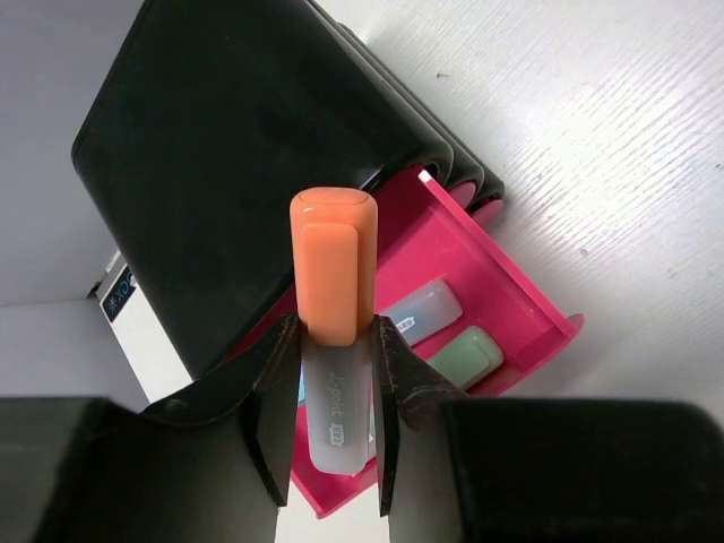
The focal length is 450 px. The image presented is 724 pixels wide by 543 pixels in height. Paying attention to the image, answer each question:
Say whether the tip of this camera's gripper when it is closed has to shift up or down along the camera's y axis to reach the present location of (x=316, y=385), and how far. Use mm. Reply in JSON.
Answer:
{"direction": "down", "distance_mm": 20}

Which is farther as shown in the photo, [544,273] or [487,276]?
[544,273]

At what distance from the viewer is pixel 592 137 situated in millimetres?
303

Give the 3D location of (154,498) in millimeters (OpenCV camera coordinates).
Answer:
(-22, 24, 48)

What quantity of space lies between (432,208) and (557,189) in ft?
0.477

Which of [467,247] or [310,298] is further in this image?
[467,247]

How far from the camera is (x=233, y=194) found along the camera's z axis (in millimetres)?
221

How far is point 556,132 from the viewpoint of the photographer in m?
0.315

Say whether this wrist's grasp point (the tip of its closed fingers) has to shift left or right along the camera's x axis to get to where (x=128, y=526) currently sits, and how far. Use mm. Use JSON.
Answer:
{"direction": "left", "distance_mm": 17}

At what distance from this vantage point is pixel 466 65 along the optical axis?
346 mm

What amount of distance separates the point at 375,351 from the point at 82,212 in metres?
0.516

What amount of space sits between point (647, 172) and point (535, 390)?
0.551 feet

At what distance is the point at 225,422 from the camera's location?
2.49 inches

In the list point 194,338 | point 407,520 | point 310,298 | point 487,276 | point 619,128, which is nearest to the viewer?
point 407,520

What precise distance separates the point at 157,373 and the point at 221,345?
1.239 feet

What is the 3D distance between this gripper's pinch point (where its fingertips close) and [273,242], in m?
0.075

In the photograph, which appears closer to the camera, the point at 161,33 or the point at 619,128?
the point at 161,33

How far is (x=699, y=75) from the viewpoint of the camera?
27.3 cm

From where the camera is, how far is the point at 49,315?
1.964 feet

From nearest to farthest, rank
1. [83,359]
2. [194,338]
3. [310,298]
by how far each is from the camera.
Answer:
[310,298] → [194,338] → [83,359]

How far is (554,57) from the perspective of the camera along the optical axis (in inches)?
12.34

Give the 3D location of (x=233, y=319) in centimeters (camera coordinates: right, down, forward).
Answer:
(-6.0, 2.2, 22.4)

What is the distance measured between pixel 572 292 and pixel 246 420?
295 millimetres

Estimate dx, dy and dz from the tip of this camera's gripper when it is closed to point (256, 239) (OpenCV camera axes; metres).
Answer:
(-0.041, -0.034, 0.065)

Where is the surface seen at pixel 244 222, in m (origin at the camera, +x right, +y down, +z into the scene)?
(-0.053, -0.026, 0.218)

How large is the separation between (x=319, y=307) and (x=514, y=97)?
27.6cm

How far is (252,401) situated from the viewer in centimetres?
8.0
